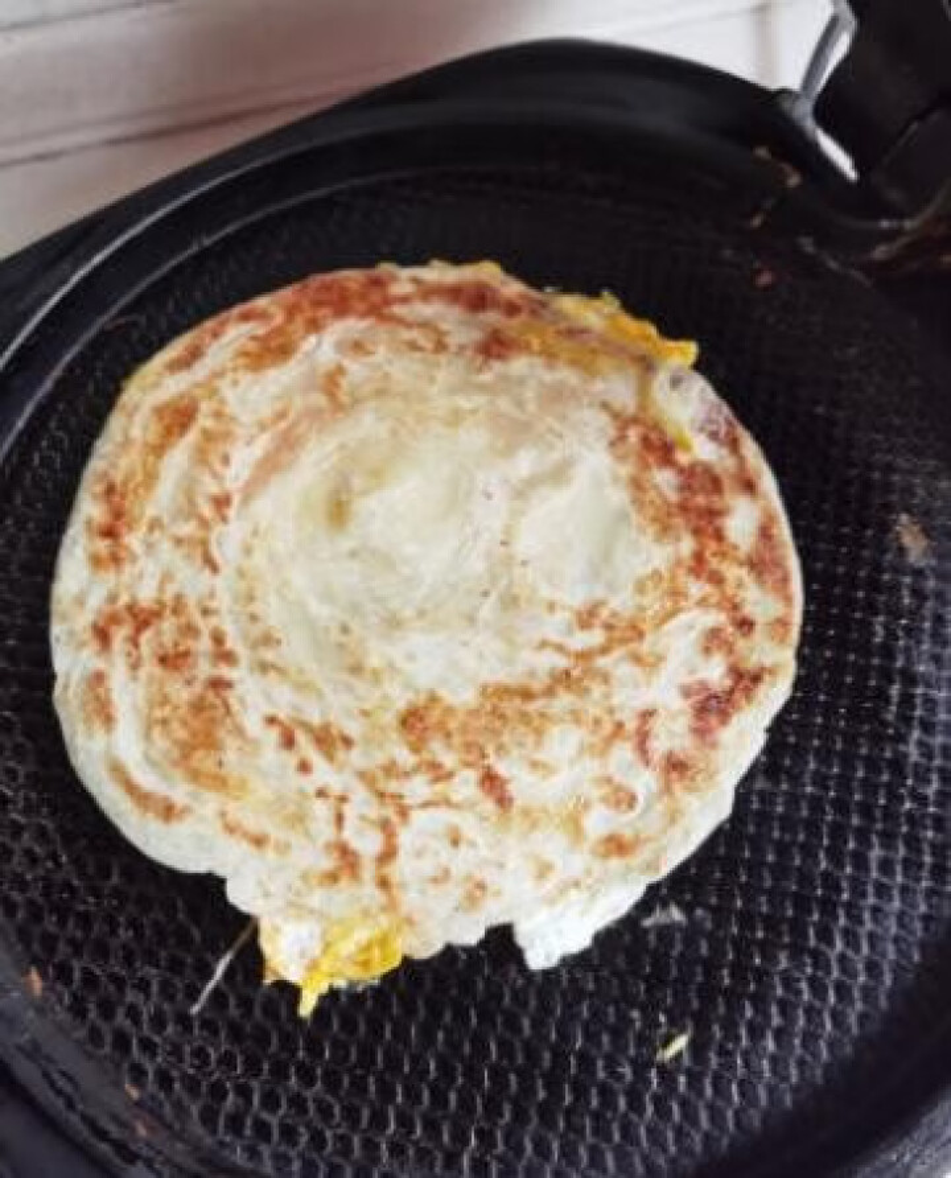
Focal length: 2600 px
Q: teleop here, will the flaky layered pastry fit between the pads at 7 centimeters open?
A: No
Q: what is distance of the flaky layered pastry to the camera
A: 64.2 centimeters
